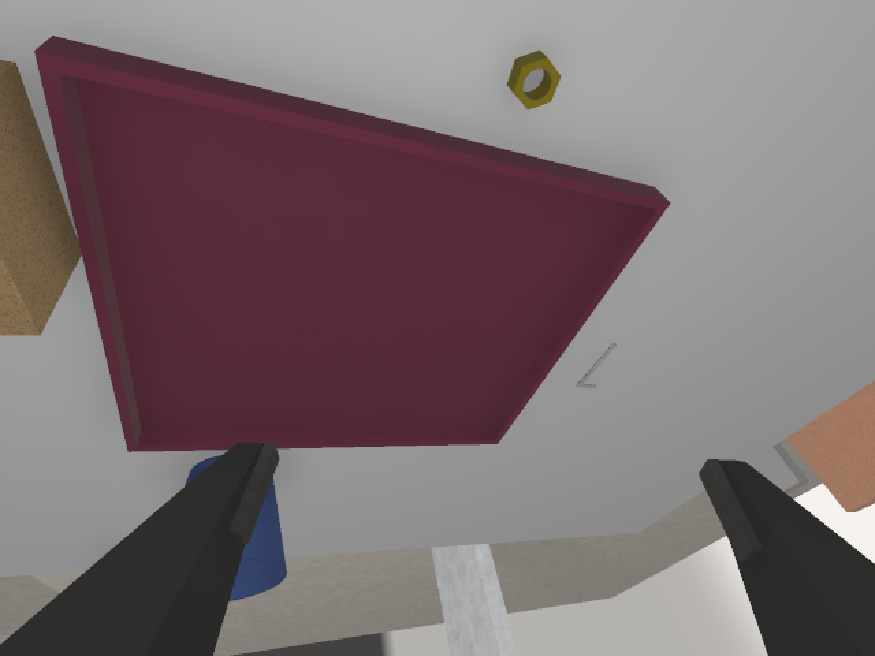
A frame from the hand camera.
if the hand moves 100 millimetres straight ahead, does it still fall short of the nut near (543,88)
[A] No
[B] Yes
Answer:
B
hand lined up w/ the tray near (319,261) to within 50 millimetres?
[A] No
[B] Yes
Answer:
A
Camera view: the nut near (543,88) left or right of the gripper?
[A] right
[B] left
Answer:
A
